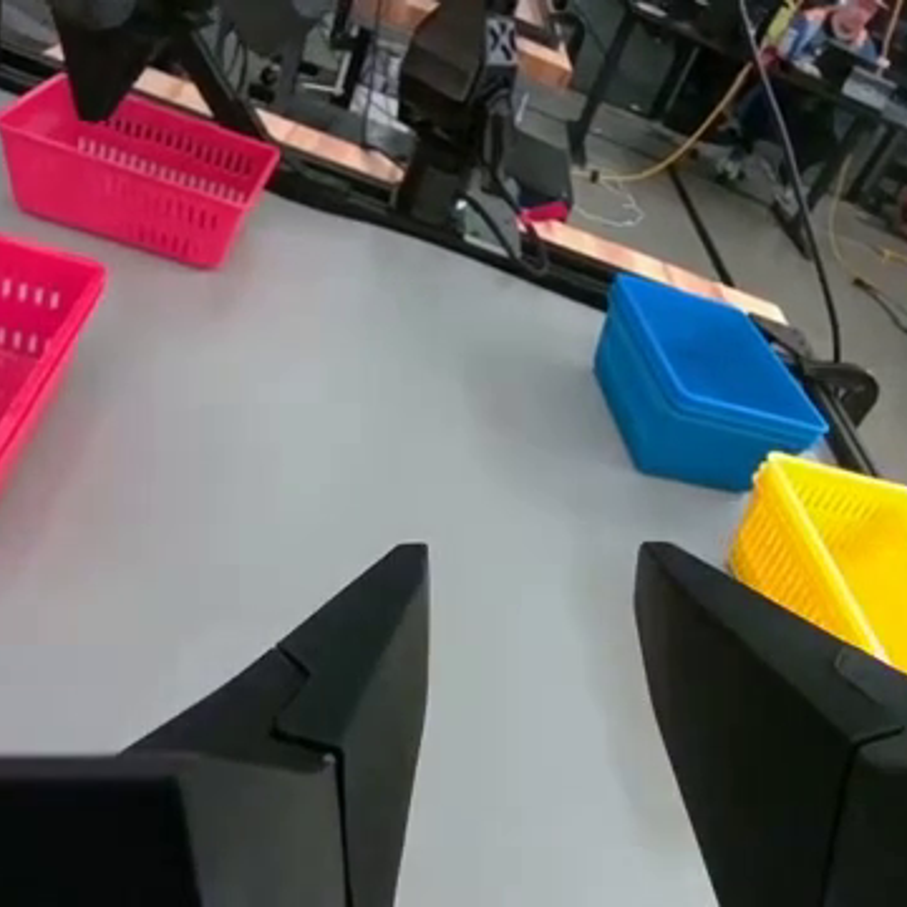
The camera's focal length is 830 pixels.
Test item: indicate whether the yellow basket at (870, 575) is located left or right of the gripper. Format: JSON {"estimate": "right"}
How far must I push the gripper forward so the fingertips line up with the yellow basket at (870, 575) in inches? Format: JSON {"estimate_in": 13.3}
